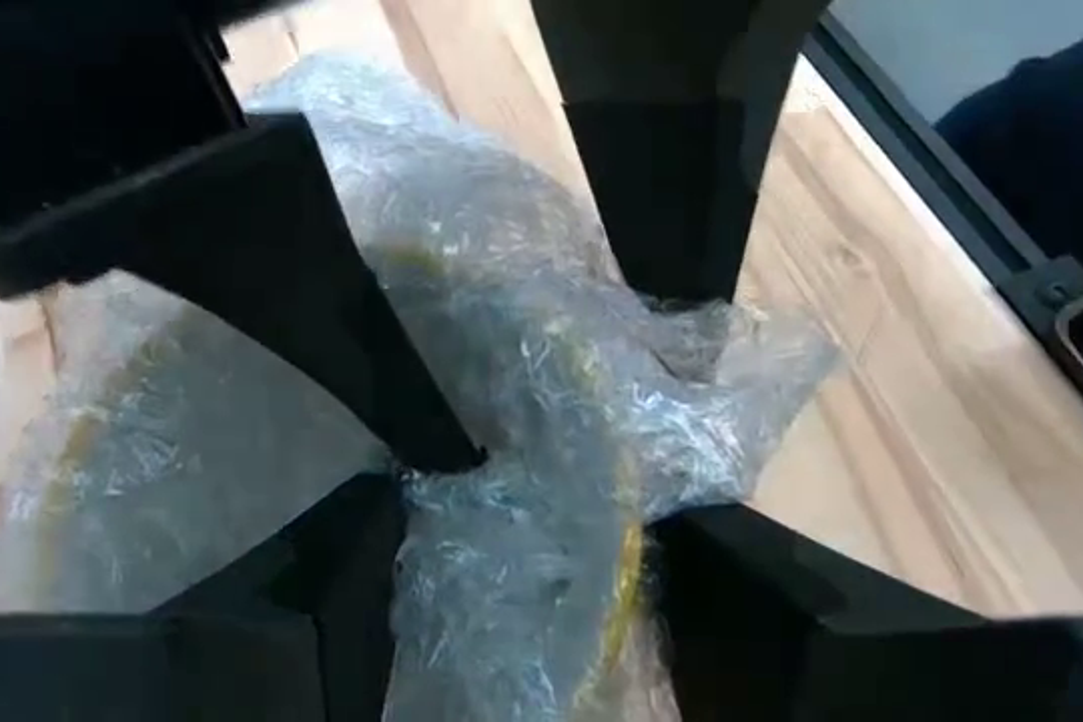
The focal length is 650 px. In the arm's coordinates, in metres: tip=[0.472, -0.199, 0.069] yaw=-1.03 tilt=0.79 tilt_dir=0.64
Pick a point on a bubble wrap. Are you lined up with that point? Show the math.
Bubble wrap: pixel (626, 402)
Going straight down, the gripper lands at: (525, 479)
Gap right in the image ≈ 0.013 m
Gap up in the image ≈ 0.003 m
Image right, in the arm's axes = (cos(yaw), sin(yaw)) = (cos(-1.03), sin(-1.03)) = (0.515, -0.857)
Image up, in the arm's axes = (-sin(yaw), cos(yaw)) = (0.857, 0.515)
Move = gap right × image right + gap up × image up = 0.013 × (0.515, -0.857) + 0.003 × (0.857, 0.515) = (0.009, -0.010) m
Goal = tip + move = (0.472, -0.199) + (0.009, -0.010) = (0.481, -0.209) m
Distance to move = √(0.009² + (-0.010)²) = 0.013 m
Lined up (within 0.02 m)? 0.013 < 0.02, so yes
